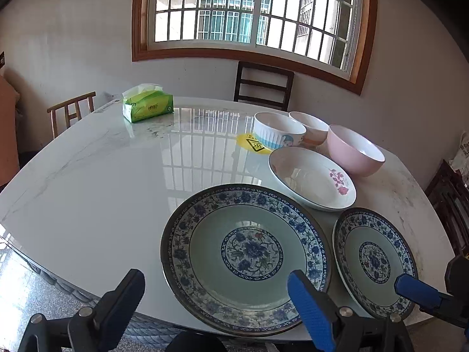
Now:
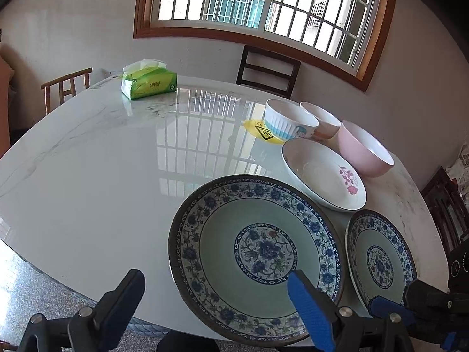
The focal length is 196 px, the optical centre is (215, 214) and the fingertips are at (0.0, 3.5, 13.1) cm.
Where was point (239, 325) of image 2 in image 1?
[223, 316]
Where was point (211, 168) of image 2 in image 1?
[208, 183]
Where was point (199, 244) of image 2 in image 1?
[189, 246]
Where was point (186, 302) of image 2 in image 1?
[175, 295]
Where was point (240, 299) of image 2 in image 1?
[225, 293]
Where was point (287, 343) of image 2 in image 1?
[270, 334]
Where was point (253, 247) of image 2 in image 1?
[239, 247]
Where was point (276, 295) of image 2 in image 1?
[261, 290]
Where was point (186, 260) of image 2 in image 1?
[176, 259]
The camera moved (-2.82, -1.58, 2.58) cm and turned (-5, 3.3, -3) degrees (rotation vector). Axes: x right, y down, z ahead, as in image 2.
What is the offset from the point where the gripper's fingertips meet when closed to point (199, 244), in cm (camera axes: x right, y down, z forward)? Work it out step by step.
In image 1: (189, 246)
Lens distortion: small
Without the rotation = (189, 246) rotated by (5, -3.3, 3) degrees = (177, 227)
Shift in x = 177 - 199 = -22 px
Pixels from centre = 177 - 215 = -38 px
Depth = (focal length * move right - pixels from centre * move ahead) / shift = (196 * (-2.82) - (-38) * 2.58) / (-22) = (-552.72 - (-98.04)) / (-22) = -454.68 / (-22) = 20.7 cm
Right of the camera = (x - centre x) * depth / focal length = (199 - 215) * 20.7 / 196 = -1.7 cm
Down from the camera = (y - centre y) * depth / focal length = (244 - 214) * 20.7 / 196 = 3.2 cm
From the fingertips = (right, down, depth) - fingertips = (-1.7, 3.2, 20.7) - (0.0, 3.5, 13.1) = (-1.7, -0.3, 7.6) cm
Between the fingers? no
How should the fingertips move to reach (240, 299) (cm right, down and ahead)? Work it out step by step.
In image 1: (225, 293)
Lens distortion: small
Without the rotation = (225, 293) rotated by (5, -3.3, 3) degrees = (210, 274)
Shift in x = 210 - 240 = -30 px
Pixels from centre = 210 - 215 = -5 px
Depth = (focal length * move right - pixels from centre * move ahead) / shift = (196 * (-2.82) - (-5) * 2.58) / (-30) = (-552.72 - (-12.9)) / (-30) = -539.82 / (-30) = 18.0 cm
Right of the camera ~ 2.5 cm
Down from the camera ~ 8.4 cm
From the fingertips = (right, down, depth) - fingertips = (2.5, 8.4, 18.0) - (0.0, 3.5, 13.1) = (2.5, 4.9, 4.9) cm
Between the fingers? no
